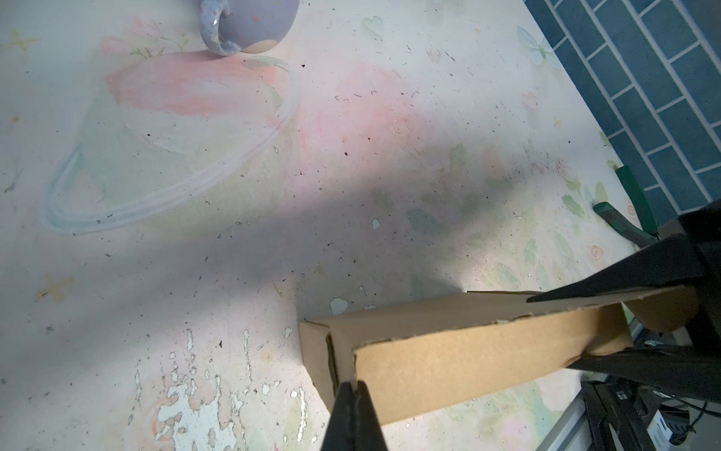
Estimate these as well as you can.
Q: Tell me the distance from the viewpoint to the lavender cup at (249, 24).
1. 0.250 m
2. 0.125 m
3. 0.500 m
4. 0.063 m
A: 1
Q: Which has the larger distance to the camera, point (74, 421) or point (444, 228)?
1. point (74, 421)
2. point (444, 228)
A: 2
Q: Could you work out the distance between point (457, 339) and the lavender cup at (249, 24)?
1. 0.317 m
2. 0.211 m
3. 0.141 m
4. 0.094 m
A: 1
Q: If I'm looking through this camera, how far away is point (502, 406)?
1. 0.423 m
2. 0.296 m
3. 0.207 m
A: 2
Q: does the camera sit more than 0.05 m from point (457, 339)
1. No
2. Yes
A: 2
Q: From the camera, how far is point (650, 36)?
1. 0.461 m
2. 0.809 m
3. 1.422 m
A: 1
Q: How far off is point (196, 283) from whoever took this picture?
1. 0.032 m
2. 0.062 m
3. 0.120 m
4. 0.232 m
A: 4
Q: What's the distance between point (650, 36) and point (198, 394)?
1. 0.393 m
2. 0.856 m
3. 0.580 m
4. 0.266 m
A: 2
